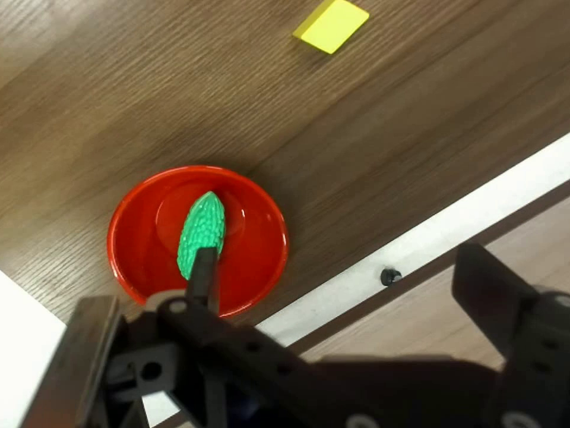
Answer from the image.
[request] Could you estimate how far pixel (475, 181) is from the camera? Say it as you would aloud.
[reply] forty-four centimetres
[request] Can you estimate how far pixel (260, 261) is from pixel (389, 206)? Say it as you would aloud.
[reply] fourteen centimetres
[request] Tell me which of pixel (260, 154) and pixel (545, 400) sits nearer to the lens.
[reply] pixel (545, 400)
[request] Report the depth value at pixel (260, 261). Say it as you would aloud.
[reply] forty-one centimetres
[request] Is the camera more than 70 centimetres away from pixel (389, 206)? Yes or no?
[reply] no
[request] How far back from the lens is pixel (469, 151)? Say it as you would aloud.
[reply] forty-two centimetres
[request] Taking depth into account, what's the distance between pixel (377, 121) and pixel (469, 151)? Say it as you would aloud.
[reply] ten centimetres
